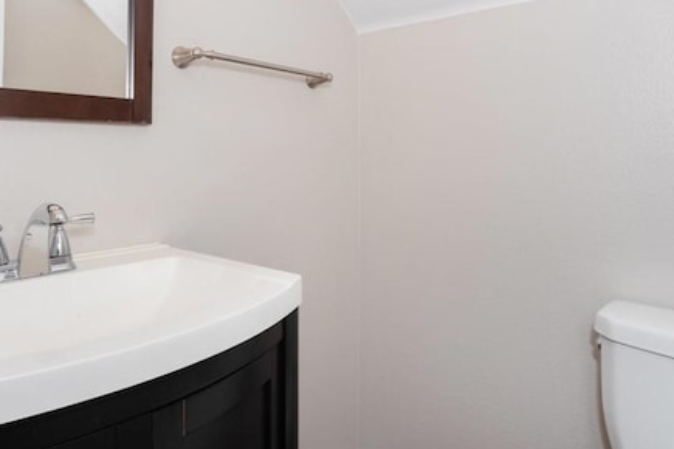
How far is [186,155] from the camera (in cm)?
116

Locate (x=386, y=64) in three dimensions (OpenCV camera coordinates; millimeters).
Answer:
(155, -511, 1565)

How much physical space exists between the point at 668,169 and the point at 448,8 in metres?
0.69

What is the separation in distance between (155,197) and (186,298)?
290mm

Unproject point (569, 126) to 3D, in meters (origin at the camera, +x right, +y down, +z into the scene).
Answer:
(0.57, -0.24, 1.25)

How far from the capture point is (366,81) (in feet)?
5.33

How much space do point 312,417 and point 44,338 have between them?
37.0 inches

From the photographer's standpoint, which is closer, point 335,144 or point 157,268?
point 157,268

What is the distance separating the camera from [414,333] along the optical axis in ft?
5.18

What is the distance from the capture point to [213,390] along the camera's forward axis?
676mm

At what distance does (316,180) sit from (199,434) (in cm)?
96

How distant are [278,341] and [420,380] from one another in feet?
2.95

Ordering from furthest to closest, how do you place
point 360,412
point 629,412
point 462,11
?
point 360,412
point 462,11
point 629,412

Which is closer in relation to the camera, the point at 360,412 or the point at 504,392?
the point at 504,392

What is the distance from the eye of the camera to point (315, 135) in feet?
4.93

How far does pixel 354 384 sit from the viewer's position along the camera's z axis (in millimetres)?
1725

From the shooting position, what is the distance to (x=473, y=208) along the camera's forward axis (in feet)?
4.66

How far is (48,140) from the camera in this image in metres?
0.91

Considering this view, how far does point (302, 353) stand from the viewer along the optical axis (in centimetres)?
152

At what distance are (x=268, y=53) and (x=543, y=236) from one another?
874 millimetres

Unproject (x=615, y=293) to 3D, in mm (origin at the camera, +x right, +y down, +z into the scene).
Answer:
(648, 158, 1226)

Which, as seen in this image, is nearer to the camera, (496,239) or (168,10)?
(168,10)

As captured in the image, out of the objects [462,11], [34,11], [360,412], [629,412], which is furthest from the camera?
[360,412]
